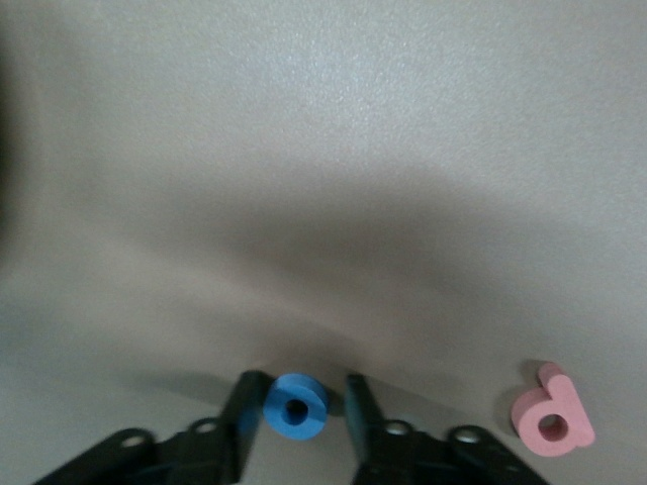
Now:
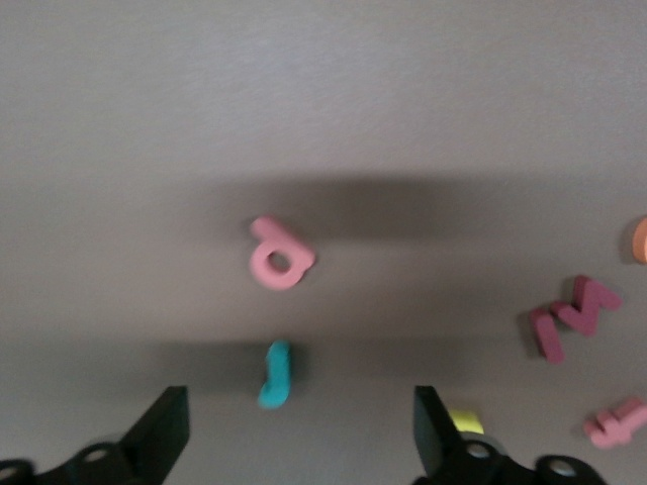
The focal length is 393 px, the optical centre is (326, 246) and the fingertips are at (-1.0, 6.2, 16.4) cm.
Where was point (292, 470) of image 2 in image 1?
out of view
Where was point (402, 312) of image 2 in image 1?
out of view
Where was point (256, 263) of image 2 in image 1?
[528, 417]
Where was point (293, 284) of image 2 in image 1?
[555, 455]
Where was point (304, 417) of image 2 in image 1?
out of view
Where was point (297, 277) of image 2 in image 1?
[566, 449]
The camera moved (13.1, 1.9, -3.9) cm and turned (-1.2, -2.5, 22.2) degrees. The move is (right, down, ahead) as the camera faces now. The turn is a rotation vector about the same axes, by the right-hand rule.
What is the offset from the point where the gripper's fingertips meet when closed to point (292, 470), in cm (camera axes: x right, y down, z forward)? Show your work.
Match in image 1: out of view, so can't triangulate
Depth ≈ 22.1 cm
Right of the camera = (x - centre x) · depth / focal length = (292 - 326) · 22.1 / 393 = -1.9 cm
Down from the camera = (y - centre y) · depth / focal length = (470 - 246) · 22.1 / 393 = 12.6 cm
Offset = (right, down, depth) - fingertips = (-1.9, 12.6, 22.1) - (-1.0, 6.2, 16.4) = (-0.9, 6.4, 5.7) cm
Is that point where the fingertips would close? no
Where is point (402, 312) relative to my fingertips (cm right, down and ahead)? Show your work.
Match in image 1: out of view, so can't triangulate
Depth ≈ 19.5 cm
Right of the camera = (x - centre x) · depth / focal length = (402 - 326) · 19.5 / 393 = 3.8 cm
Down from the camera = (y - centre y) · depth / focal length = (312 - 246) · 19.5 / 393 = 3.3 cm
Offset = (right, down, depth) - fingertips = (3.8, 3.3, 19.5) - (-1.0, 6.2, 16.4) = (4.8, -2.9, 3.1) cm
Is that point where the fingertips would close? no
